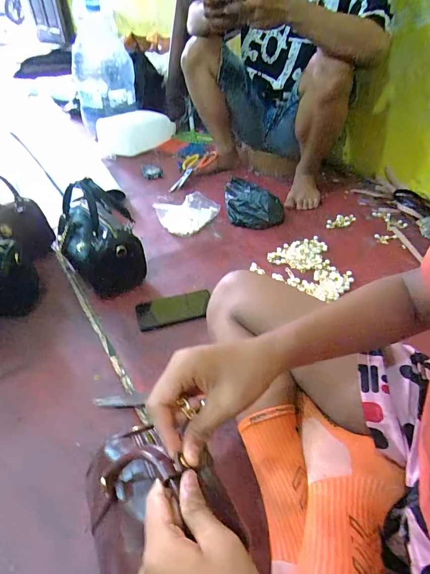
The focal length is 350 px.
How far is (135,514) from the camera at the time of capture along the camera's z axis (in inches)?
13.80

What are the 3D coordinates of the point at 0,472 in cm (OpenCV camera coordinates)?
(-31.4, 27.1, 50.8)

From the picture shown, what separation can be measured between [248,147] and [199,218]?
54.5 centimetres

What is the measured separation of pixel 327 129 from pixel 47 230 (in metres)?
0.949

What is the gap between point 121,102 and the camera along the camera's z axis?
1.698 meters

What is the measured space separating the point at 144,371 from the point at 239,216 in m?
0.593

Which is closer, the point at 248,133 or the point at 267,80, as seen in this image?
the point at 267,80

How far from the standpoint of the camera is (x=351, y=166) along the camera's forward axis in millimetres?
1388

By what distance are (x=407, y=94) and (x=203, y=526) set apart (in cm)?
132.0

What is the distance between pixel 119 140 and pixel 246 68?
0.706 metres

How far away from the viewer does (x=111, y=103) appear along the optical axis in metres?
1.650

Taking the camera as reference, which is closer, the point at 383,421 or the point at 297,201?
the point at 383,421

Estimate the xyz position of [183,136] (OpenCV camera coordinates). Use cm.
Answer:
(-15.6, -75.8, 174.2)

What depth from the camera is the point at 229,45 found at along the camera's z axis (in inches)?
47.05

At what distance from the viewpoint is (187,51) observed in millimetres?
1174

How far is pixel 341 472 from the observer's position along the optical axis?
1.358 ft

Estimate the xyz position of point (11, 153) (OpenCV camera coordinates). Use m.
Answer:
(-1.059, -0.694, 1.806)

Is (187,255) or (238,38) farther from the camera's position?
(238,38)

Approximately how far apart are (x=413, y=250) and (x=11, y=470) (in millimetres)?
1072

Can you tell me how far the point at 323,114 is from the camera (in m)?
1.110

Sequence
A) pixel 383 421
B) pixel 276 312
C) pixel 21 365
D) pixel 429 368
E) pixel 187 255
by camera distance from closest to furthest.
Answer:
pixel 383 421 → pixel 429 368 → pixel 276 312 → pixel 21 365 → pixel 187 255

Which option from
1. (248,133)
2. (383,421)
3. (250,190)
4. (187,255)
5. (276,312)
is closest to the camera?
(383,421)

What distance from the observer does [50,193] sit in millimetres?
1650
